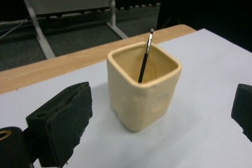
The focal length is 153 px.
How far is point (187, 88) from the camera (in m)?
0.336
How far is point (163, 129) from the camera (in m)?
0.259
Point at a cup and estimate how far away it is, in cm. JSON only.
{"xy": [145, 94], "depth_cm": 17.8}
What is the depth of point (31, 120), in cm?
5.5
